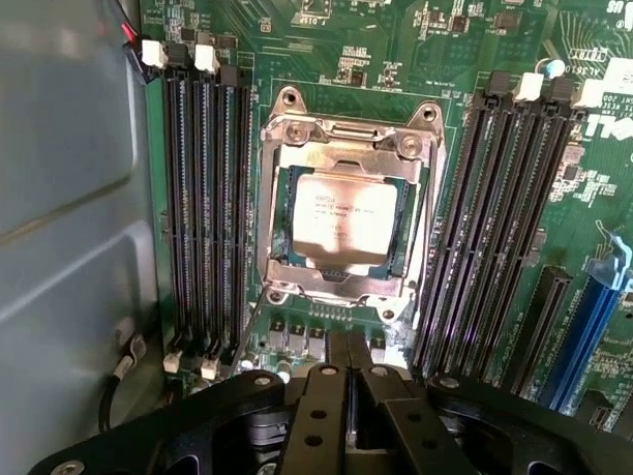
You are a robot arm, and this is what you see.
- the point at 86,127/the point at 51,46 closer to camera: the point at 51,46
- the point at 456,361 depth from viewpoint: 20.1 cm
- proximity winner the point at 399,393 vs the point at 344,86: the point at 399,393
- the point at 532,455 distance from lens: 8.3 cm
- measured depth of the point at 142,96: 16.9 cm
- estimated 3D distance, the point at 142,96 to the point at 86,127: 3.4 cm
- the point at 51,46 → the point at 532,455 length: 16.7 cm
